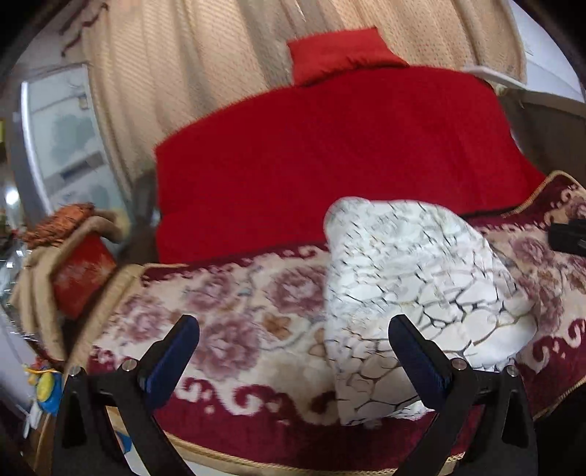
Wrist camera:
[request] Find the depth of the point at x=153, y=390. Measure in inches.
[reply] Along the camera's viewing axis, the point at x=153, y=390 is 2.4 inches out.
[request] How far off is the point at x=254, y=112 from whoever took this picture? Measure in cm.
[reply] The depth of the point at x=254, y=112 is 67.8 centimeters.
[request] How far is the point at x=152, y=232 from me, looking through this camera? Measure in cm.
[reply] In camera coordinates, the point at x=152, y=232 has a depth of 90.9 centimeters.
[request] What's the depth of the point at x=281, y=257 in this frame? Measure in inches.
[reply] From the lens, the point at x=281, y=257 is about 20.7 inches away.
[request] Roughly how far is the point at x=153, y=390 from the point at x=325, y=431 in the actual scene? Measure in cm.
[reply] The point at x=153, y=390 and the point at x=325, y=431 are 21.6 centimeters apart.
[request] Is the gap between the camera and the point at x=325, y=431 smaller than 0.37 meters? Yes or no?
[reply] Yes.
